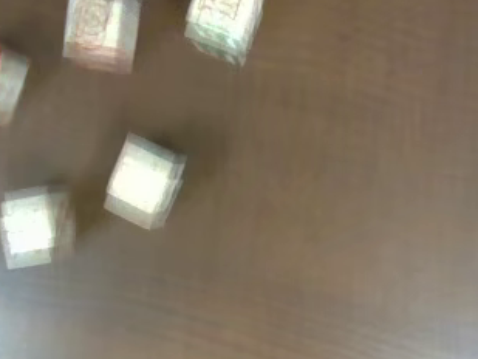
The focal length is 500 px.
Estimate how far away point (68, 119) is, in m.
0.305
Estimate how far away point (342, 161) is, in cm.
28.4
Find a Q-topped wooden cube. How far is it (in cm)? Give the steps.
Location: (105, 3)
Endpoints: (67, 18), (137, 27)
Size in pixels = √((137 − 67)² + (27 − 18)²) = 71 px
Actual size ≈ 3.7 cm
Depth = focal length × actual size ÷ size in pixels = 500 × 3.7 ÷ 71 = 26.1 cm
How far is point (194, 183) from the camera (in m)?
0.299
